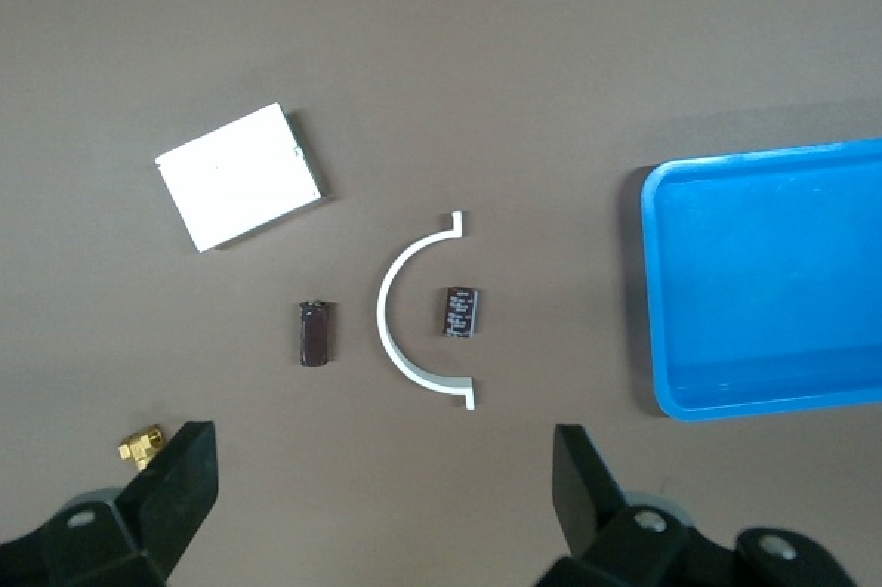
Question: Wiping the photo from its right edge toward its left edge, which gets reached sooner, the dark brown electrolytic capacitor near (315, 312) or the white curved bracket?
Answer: the white curved bracket

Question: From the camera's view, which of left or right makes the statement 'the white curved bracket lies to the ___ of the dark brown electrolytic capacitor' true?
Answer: right

